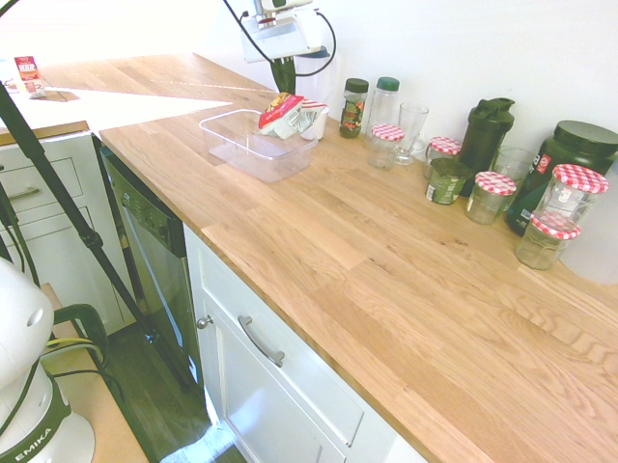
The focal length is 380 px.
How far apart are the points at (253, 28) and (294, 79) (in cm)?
12.4
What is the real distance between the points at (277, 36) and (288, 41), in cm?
2.9
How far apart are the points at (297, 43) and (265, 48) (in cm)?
9.4
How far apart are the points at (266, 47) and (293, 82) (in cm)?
8.3
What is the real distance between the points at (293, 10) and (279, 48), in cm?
8.3
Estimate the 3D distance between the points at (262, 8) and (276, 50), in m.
0.08
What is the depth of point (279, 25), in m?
0.70
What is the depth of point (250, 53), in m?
0.78
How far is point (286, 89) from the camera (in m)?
0.77
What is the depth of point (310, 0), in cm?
66.7
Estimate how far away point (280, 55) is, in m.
0.73
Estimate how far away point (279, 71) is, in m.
0.76
